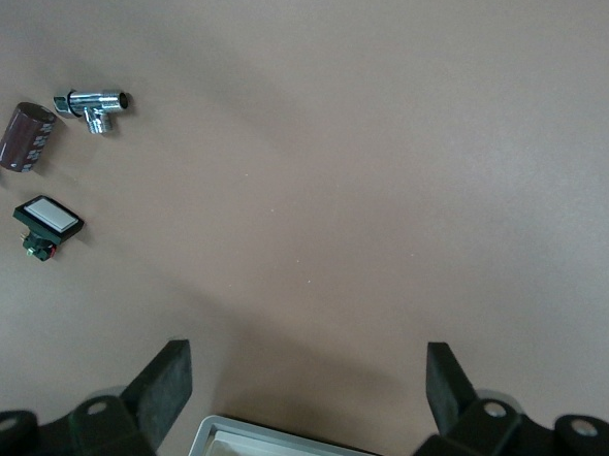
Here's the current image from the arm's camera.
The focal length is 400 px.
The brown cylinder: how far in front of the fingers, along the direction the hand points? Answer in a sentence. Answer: That'd be 20.4 cm.
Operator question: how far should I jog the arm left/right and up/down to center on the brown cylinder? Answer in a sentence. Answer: Jog 26.2 cm to the left and 12.4 cm up.
